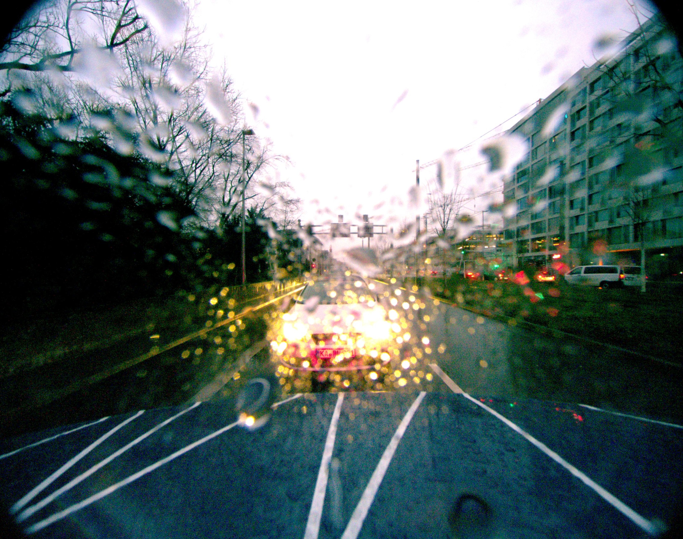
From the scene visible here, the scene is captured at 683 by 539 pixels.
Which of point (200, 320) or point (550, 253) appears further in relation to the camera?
point (550, 253)

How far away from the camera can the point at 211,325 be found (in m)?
7.12

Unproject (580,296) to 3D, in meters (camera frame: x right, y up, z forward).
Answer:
(11.87, -1.20, 11.97)

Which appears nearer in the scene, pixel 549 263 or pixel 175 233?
pixel 175 233

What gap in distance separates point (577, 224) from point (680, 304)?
131 ft

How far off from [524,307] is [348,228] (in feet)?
71.8

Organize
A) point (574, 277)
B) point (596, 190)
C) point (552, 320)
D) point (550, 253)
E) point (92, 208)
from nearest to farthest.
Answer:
1. point (552, 320)
2. point (92, 208)
3. point (574, 277)
4. point (596, 190)
5. point (550, 253)

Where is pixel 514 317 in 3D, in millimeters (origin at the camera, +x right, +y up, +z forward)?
(5160, -1346, 7201)

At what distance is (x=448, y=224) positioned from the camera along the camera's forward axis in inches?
538

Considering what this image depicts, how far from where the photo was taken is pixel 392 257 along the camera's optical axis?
2866 centimetres

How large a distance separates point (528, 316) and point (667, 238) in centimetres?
3907

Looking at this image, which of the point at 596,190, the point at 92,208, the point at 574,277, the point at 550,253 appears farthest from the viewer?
the point at 550,253

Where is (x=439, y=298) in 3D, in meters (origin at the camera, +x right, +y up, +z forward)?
(4.70, -1.27, 11.65)

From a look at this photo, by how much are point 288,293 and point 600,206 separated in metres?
46.9

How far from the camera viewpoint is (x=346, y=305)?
540 cm

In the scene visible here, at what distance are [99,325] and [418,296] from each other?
42.2 ft

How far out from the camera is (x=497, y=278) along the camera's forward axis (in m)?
30.7

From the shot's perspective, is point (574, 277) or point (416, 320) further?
point (574, 277)

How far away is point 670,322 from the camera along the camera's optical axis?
20.5ft

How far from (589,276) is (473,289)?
34.3ft

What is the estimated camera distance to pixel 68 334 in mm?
4022

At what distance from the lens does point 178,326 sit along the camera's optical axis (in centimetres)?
670

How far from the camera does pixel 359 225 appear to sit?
28.6 m
